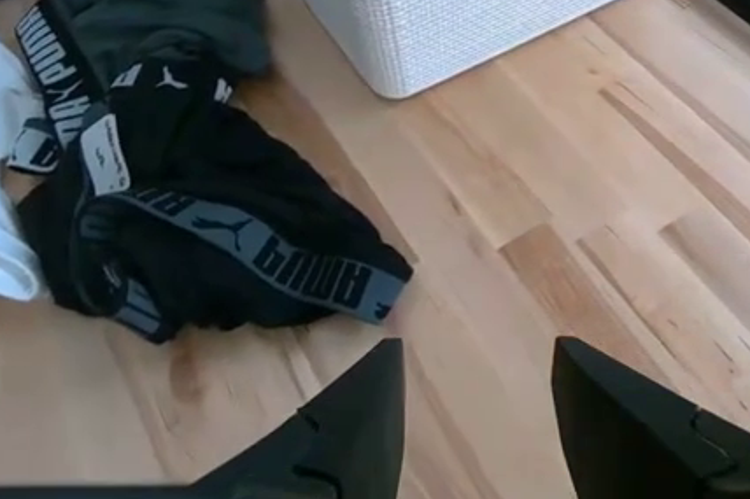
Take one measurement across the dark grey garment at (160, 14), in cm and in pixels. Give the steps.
True span ≈ 14.2 cm
Edge pixels: (69, 22), (263, 5)
Apparent span = sqrt((263 - 69)^2 + (22 - 5)^2) = 195 px
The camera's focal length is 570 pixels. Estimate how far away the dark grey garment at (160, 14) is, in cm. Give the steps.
Depth = focal length * true span / apparent span = 570 * 14.2 / 195 = 41.5 cm
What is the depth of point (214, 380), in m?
0.33
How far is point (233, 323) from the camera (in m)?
0.33
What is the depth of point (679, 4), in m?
0.45
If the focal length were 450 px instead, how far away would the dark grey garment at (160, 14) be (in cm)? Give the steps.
Depth = focal length * true span / apparent span = 450 * 14.2 / 195 = 32.8 cm
